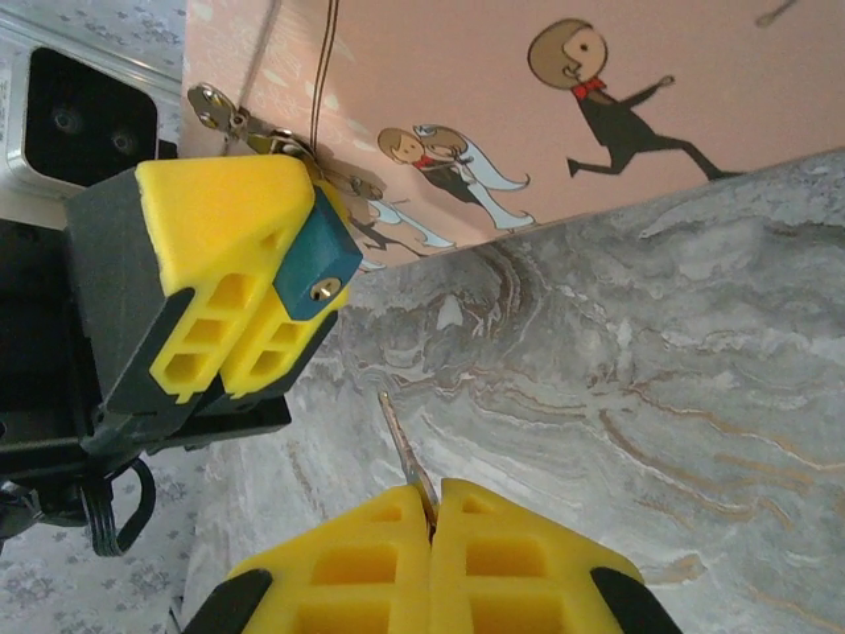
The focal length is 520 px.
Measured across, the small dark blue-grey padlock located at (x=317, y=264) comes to 1.6 cm.
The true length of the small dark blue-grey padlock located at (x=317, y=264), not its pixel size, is 2.7 cm.
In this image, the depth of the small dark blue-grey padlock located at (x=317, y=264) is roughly 12.0 cm.
